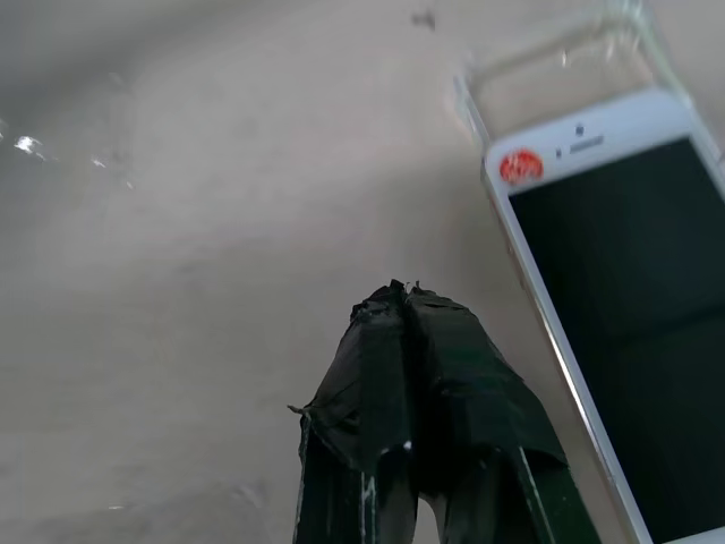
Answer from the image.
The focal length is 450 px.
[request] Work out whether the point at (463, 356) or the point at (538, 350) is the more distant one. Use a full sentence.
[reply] Between the point at (538, 350) and the point at (463, 356), the one that lies farther from the camera is the point at (538, 350).
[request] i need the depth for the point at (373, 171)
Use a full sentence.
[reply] In this image, the depth of the point at (373, 171) is roughly 14.2 cm.
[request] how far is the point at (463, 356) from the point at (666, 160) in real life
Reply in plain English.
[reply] Straight-line distance, the point at (666, 160) to the point at (463, 356): 10.1 cm.
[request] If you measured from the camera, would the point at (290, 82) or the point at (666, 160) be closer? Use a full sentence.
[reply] Between the point at (666, 160) and the point at (290, 82), the nearer to the camera turns out to be the point at (666, 160).
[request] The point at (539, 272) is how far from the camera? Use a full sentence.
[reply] The range from the camera to the point at (539, 272) is 12.2 cm.
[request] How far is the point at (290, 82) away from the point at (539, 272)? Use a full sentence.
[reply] The distance separating the point at (290, 82) and the point at (539, 272) is roughly 10.2 cm.
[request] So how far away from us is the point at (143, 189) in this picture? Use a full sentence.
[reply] The distance from the camera to the point at (143, 189) is 15.1 cm.
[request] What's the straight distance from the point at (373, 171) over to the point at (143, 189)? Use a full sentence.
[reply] The segment joining the point at (373, 171) and the point at (143, 189) has a length of 7.8 cm.
